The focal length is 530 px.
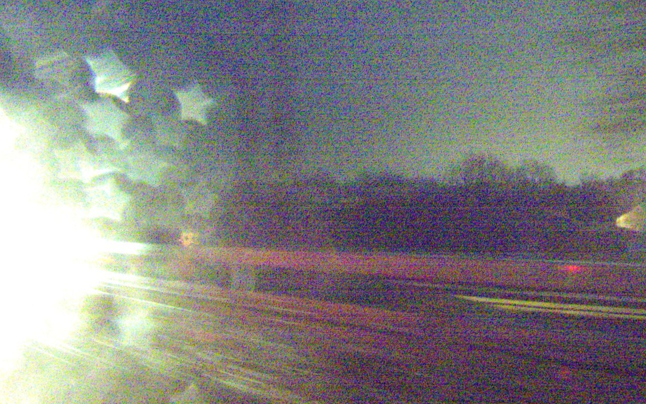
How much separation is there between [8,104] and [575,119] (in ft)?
111

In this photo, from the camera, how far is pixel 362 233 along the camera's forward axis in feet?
245

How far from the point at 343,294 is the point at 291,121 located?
6.83m

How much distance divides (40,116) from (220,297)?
24.0 metres

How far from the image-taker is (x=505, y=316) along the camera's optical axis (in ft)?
54.7

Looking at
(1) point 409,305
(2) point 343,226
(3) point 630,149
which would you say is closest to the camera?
(3) point 630,149

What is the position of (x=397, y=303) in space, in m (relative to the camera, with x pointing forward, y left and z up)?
(15.94, -2.30, -3.03)

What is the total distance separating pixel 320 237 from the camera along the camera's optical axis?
7334 cm

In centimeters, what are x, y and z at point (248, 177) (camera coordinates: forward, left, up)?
(1945, 272, 86)

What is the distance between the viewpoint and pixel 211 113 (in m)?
2.83

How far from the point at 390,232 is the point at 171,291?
5709 cm

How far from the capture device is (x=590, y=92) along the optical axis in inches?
308

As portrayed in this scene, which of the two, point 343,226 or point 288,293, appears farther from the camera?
point 343,226

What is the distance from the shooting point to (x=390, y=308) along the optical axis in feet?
48.9

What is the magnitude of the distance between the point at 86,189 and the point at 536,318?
29608 millimetres

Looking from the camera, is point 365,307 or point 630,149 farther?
point 365,307

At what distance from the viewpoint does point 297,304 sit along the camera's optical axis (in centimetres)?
1474

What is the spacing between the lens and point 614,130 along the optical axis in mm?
9006

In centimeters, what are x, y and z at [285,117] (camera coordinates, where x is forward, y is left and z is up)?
(1958, 138, 302)

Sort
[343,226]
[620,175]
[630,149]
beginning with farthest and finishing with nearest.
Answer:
[343,226], [620,175], [630,149]

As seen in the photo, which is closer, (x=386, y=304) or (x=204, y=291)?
(x=386, y=304)

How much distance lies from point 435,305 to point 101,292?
440 inches

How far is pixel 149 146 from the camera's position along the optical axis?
9.56ft
